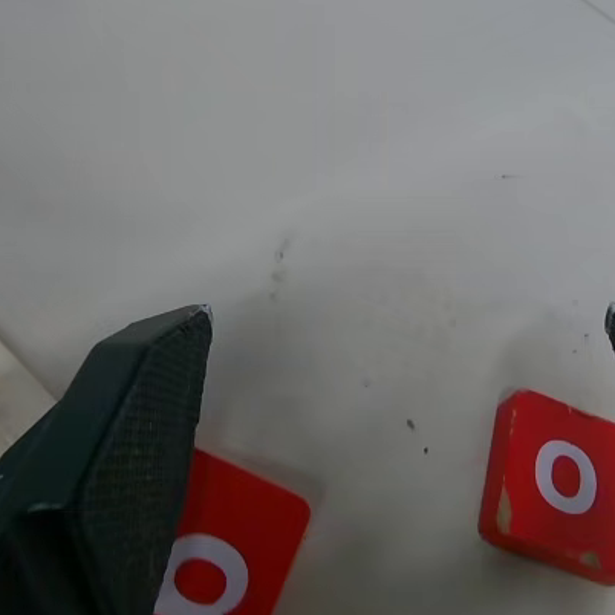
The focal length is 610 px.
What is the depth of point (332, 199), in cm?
14.7
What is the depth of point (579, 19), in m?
0.228
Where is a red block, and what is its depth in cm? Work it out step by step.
Location: (563, 504)
Opposite edges: (546, 562), (597, 418)
Size in the image = √((597 - 546)² + (562 - 418)²) = 153 px
Actual size ≈ 3.0 cm
Depth = focal length × actual size / size in the image = 610 × 3.0 / 153 = 12.0 cm
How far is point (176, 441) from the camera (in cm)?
8.5
